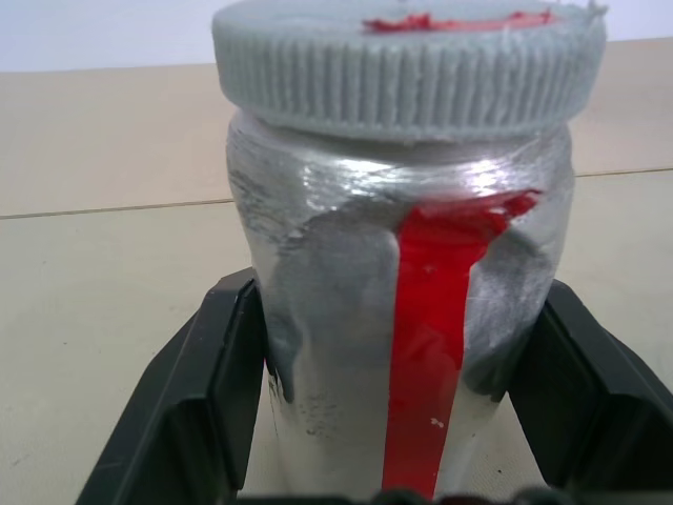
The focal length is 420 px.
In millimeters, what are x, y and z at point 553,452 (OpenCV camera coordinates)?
(35, 33, 67)

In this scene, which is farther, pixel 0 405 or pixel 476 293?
pixel 0 405

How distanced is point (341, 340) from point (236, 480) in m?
0.03

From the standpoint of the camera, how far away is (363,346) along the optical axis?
0.203 feet

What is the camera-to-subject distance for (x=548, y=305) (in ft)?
0.23

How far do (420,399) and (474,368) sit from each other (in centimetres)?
1.0

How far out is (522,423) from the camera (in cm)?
7.5

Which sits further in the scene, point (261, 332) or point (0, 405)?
point (0, 405)

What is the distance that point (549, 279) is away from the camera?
70 millimetres

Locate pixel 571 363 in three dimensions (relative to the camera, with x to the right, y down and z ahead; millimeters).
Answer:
(35, 17, 62)

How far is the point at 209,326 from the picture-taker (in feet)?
0.22

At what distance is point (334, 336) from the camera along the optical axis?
6.3 cm

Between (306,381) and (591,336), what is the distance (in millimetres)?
46

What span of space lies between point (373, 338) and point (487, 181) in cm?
2.7

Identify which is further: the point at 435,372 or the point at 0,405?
the point at 0,405

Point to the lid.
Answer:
[410,59]

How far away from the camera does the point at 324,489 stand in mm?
86

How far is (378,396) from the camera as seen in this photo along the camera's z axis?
0.07 m
